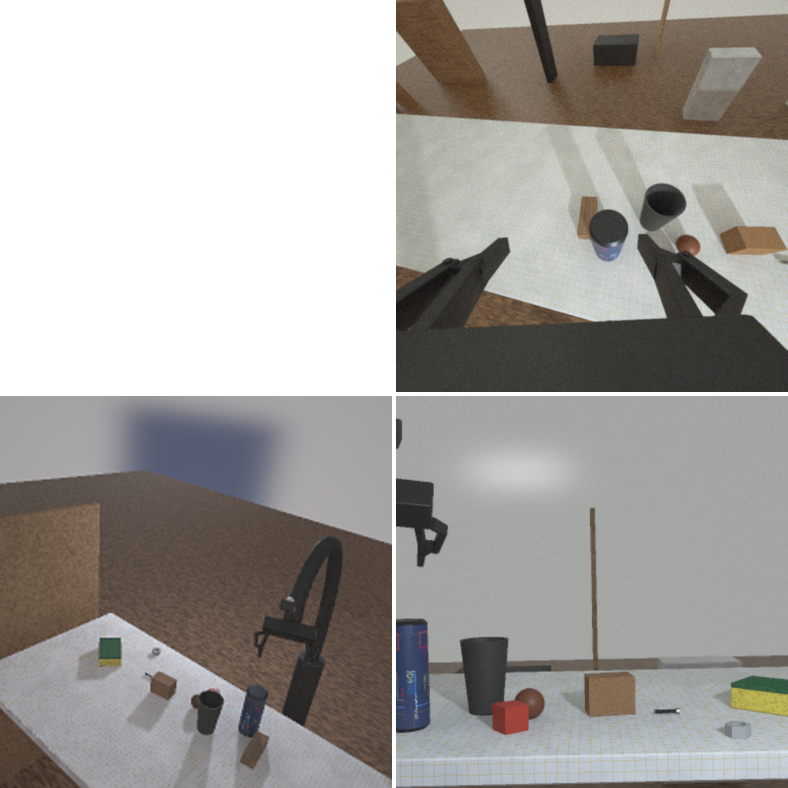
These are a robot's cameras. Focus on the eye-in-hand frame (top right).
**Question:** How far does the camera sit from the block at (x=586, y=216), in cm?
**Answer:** It's roughly 32.7cm from the lens.

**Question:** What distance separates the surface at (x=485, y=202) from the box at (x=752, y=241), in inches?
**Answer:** 22.3in

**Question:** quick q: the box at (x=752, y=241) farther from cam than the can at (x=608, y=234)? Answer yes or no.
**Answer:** yes

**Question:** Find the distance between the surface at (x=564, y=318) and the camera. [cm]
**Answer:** Somewhere near 76.0cm.

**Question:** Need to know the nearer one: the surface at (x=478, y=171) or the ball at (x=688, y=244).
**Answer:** Looks like the ball at (x=688, y=244).

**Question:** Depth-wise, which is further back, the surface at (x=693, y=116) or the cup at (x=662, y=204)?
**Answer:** The surface at (x=693, y=116) is deeper.

